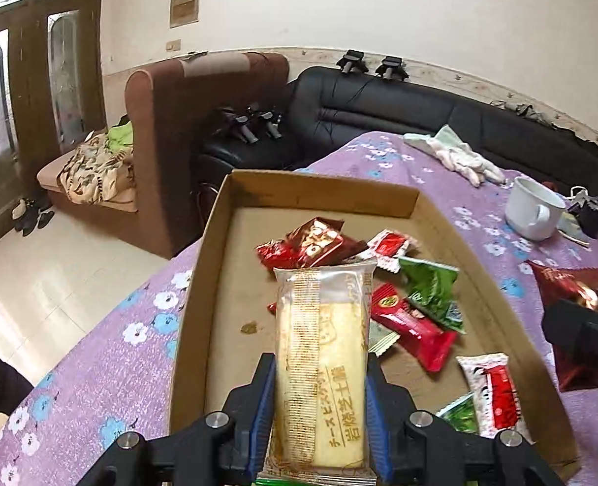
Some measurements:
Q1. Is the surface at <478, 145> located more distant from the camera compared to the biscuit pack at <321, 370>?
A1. Yes.

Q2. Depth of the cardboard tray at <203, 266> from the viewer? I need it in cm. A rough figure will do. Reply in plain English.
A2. The z-distance from the camera to the cardboard tray at <203, 266> is 19 cm.

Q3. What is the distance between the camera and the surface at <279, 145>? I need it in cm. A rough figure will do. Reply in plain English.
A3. The surface at <279, 145> sits 137 cm from the camera.

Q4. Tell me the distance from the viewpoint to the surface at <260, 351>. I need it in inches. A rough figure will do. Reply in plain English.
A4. Seen from the camera, the surface at <260, 351> lies at a depth of 7 in.

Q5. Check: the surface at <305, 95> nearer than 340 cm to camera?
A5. Yes.

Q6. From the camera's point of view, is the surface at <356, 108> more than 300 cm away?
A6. No.

